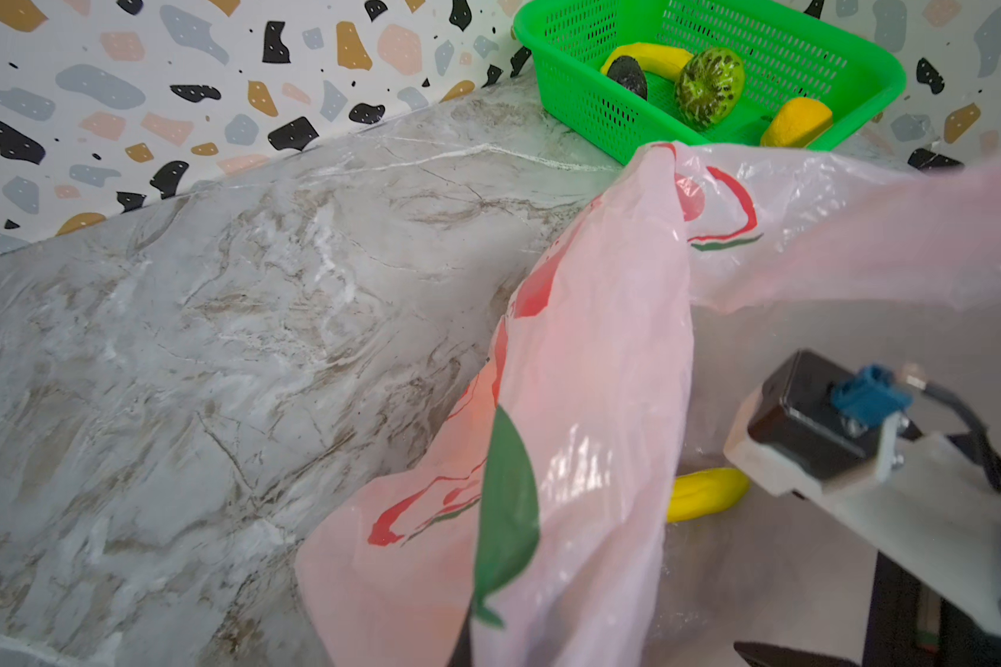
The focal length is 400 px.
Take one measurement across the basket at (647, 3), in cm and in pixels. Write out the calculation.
Real span ≈ 35.9 cm
Edge pixels: (536, 70), (878, 47)
Span in pixels = √((878 - 536)² + (70 - 47)²) = 343 px
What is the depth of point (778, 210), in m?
0.170
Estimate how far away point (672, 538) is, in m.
0.273
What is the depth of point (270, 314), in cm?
37.1
